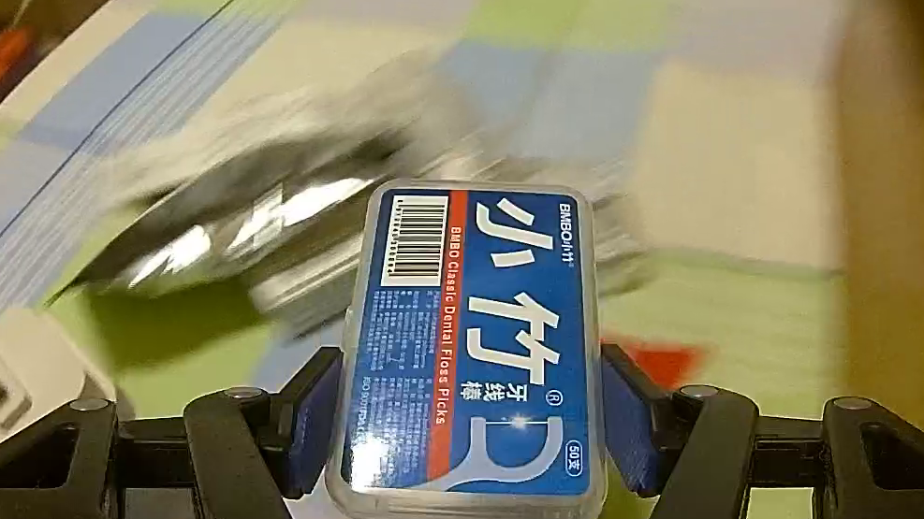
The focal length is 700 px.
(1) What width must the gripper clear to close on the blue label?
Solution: about 1.7 inches
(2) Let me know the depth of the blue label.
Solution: about 4.9 inches
